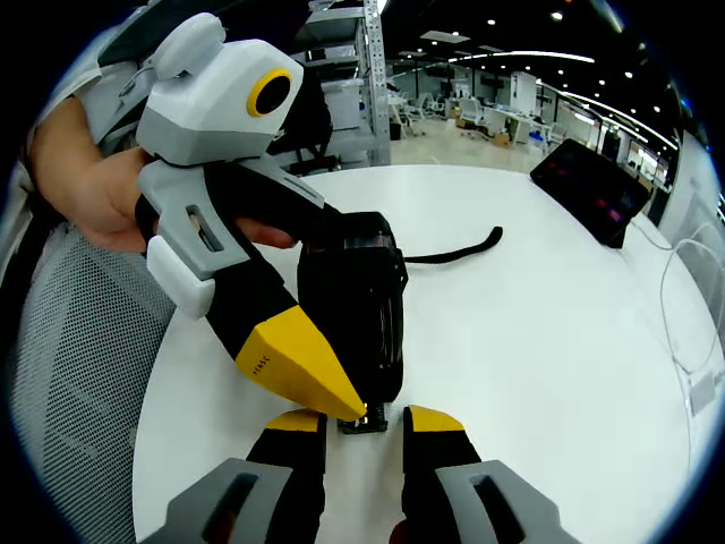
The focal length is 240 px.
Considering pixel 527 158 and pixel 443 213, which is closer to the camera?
pixel 443 213

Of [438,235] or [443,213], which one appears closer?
[438,235]

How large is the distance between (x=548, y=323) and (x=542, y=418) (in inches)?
3.21

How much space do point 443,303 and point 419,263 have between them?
4.9 centimetres

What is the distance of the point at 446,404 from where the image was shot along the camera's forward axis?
12.8cm

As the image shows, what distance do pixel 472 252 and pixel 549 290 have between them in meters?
0.087

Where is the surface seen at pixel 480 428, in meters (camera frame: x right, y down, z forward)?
(0.069, 0.085, 0.113)

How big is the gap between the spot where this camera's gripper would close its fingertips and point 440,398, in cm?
4.2

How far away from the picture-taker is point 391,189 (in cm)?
32.8

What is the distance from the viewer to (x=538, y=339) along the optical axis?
5.79 inches

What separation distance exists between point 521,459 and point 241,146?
0.803 feet

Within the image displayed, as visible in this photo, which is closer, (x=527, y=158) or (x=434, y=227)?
(x=434, y=227)

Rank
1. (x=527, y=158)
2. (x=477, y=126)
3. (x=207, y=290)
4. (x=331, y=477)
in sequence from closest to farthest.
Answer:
(x=207, y=290) → (x=331, y=477) → (x=527, y=158) → (x=477, y=126)

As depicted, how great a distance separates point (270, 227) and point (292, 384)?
10.9cm

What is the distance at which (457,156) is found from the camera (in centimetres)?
239.4

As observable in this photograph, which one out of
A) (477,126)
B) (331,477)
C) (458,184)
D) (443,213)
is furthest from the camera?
(477,126)

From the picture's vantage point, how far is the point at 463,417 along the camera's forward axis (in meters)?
0.120

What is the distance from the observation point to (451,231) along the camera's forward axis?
24.4cm

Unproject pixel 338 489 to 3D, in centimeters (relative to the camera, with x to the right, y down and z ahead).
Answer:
(-1.5, 11.2, 9.8)

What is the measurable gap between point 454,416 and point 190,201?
0.571 feet

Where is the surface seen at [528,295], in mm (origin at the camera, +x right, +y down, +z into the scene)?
(143, 7, 176)

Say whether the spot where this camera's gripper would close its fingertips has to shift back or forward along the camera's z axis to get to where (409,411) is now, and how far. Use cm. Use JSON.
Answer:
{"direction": "back", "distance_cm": 2.3}

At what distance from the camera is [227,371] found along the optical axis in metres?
0.152

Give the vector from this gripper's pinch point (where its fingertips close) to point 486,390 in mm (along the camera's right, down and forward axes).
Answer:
(73, 4, 4)

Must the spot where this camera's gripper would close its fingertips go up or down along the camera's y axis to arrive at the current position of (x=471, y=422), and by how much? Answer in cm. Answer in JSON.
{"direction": "down", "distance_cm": 1.9}

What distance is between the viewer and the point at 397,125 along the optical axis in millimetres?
2936

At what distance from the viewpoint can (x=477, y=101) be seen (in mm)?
3046
